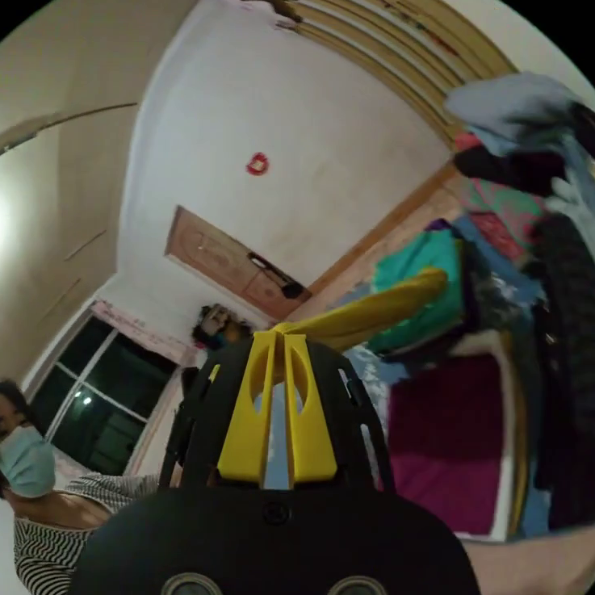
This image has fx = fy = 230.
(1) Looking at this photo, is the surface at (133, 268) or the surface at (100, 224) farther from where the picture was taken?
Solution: The surface at (133, 268)
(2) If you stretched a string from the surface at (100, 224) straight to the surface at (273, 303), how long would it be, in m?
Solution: 3.65 m
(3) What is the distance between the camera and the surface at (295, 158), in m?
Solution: 2.59 m
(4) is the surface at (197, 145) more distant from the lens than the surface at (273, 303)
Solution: No
